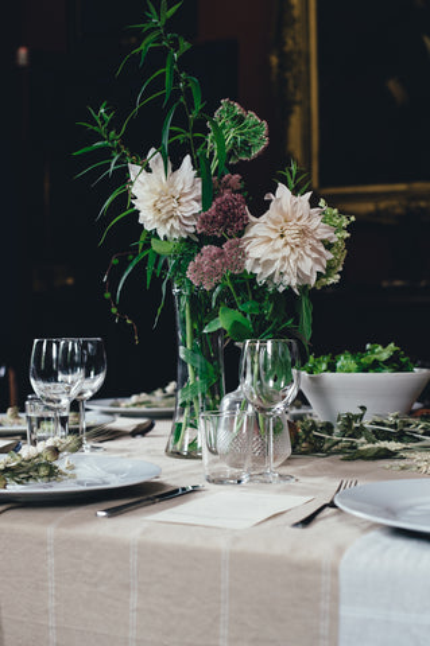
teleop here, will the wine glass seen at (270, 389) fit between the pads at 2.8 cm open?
No
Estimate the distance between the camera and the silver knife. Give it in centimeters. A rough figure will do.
142 cm
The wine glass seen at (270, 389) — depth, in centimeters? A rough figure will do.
156 cm
